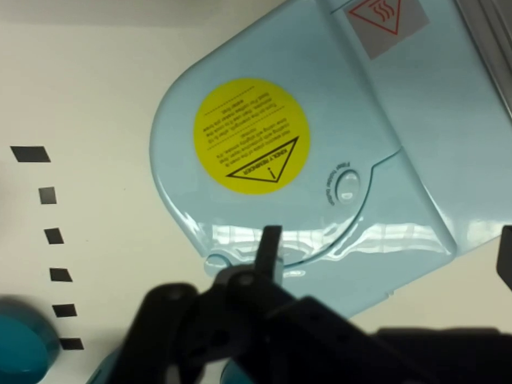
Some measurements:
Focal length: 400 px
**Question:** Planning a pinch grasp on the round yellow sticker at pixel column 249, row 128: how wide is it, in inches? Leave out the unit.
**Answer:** 2.5

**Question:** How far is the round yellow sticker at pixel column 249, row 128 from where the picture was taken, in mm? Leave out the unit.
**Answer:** 218

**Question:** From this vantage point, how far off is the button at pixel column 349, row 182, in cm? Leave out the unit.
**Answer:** 22.4

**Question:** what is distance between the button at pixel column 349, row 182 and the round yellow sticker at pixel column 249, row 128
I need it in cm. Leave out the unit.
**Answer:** 6.2

